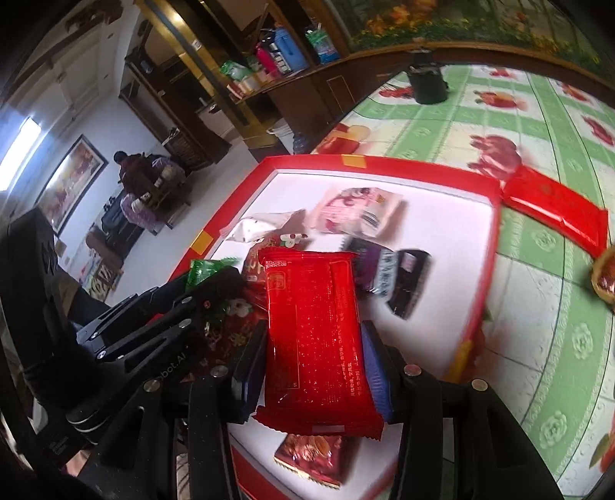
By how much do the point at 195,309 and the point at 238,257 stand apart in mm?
121

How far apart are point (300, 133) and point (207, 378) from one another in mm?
1782

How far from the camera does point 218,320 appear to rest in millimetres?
143

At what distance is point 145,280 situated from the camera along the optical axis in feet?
7.395

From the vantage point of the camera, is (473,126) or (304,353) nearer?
(304,353)

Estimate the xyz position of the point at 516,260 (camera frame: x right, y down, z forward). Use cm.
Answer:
(14.3, -0.3, 12.1)

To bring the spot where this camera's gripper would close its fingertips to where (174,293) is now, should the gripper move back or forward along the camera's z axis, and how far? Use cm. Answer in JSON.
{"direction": "forward", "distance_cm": 2.7}

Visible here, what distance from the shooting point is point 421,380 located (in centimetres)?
6.7

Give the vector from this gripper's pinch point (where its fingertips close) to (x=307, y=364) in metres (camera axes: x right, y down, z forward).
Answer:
(-0.004, 0.008, -0.029)

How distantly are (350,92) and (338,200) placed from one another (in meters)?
1.398

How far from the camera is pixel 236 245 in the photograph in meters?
0.246

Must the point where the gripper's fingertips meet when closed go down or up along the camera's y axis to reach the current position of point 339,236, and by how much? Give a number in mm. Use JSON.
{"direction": "up", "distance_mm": 59}

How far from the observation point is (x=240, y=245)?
24.2 cm

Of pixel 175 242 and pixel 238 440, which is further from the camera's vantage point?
pixel 175 242

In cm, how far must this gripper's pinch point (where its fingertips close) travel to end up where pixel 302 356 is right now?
2.9

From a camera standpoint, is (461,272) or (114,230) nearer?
(461,272)

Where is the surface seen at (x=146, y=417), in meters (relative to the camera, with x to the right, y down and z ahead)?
(-0.050, 0.045, 0.046)

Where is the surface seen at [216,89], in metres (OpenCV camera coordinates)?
(-0.878, -1.583, 1.559)

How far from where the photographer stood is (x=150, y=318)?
14.4cm

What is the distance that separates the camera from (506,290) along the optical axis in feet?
0.380

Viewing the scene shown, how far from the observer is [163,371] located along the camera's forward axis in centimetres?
7.6

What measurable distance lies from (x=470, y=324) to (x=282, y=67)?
189.4 centimetres

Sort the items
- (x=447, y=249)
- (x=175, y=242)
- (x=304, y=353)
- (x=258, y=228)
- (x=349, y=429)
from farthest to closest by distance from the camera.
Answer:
(x=175, y=242), (x=258, y=228), (x=447, y=249), (x=304, y=353), (x=349, y=429)

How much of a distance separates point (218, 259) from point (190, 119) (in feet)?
12.475

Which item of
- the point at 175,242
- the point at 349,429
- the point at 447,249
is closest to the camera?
the point at 349,429

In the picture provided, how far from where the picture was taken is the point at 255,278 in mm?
164

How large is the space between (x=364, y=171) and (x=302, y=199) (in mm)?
70
